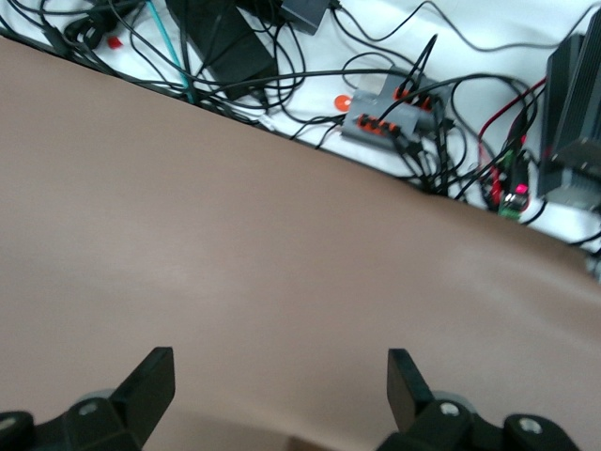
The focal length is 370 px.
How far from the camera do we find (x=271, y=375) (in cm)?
43.5

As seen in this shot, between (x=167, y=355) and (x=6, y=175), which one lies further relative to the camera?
(x=6, y=175)

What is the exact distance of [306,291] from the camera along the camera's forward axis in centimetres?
46.1

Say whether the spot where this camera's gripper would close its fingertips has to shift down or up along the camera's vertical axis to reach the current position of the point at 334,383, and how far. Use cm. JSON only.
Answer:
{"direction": "down", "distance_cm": 12.4}

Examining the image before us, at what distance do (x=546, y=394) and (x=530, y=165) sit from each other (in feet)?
1.005

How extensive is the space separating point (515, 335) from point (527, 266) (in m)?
0.094

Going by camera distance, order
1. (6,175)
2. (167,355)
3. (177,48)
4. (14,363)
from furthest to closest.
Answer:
(177,48)
(6,175)
(14,363)
(167,355)

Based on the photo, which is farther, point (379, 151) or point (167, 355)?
point (379, 151)

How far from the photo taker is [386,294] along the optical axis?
466 mm

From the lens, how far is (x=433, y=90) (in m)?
0.511

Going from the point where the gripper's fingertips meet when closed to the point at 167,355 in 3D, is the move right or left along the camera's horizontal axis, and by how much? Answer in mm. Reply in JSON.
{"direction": "left", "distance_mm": 45}

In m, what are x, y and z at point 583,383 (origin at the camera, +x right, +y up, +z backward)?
(0.352, -0.194, -0.454)

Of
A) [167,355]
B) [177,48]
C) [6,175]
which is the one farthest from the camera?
[177,48]

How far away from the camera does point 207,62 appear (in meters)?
0.520

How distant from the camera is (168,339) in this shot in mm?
438

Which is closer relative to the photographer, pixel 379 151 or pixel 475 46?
pixel 379 151

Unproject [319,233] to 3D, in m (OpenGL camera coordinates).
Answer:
(0.021, -0.005, -0.480)

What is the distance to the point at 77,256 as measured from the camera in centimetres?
45.4

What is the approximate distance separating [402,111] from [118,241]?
1.347 feet

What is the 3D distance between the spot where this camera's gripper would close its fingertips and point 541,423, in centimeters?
10.1

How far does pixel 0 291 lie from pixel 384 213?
490 millimetres

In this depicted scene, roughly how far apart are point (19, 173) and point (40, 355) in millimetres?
237

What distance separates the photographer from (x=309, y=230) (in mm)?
480

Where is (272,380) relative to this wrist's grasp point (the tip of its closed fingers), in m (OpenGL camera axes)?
(-0.026, -0.118, -0.270)

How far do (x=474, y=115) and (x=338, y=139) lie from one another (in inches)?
8.25

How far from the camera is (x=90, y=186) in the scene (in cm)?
47.6

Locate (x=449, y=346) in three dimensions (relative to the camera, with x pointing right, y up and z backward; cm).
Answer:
(18.3, -14.7, -45.5)
